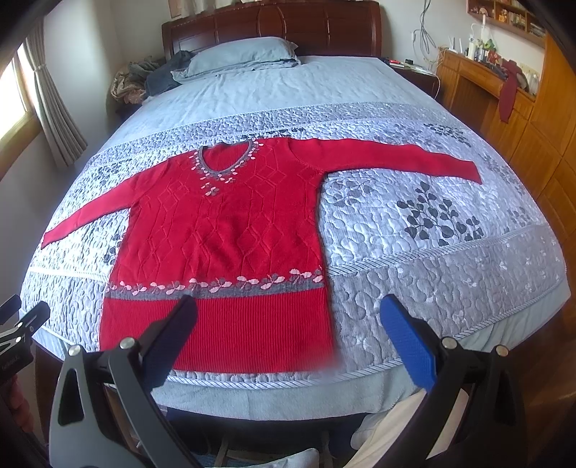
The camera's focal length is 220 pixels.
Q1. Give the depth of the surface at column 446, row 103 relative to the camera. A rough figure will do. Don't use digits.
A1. Fifty-six inches.

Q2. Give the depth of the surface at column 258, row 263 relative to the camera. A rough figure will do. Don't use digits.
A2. Thirteen inches.

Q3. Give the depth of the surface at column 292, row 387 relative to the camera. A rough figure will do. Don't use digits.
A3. Nine inches.

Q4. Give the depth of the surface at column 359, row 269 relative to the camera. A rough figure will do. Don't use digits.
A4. Thirteen inches.

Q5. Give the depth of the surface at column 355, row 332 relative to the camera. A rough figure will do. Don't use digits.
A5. Eleven inches.

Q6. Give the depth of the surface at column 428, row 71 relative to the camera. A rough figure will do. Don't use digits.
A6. Forty-nine inches.

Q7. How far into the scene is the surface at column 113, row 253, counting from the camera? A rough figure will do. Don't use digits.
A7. Fourteen inches.

